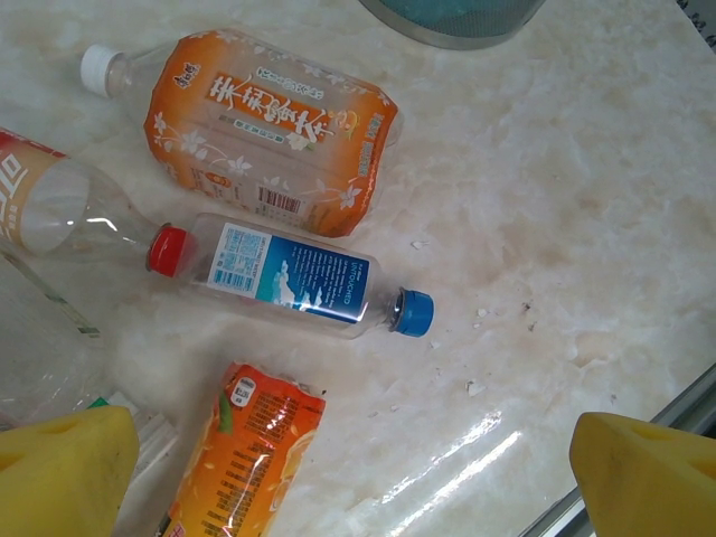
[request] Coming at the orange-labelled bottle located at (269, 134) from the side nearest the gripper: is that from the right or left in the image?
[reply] Right.
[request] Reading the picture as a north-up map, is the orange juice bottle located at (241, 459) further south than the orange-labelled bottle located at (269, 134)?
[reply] Yes.
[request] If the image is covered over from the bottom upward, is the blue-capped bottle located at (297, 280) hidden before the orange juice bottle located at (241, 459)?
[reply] No.
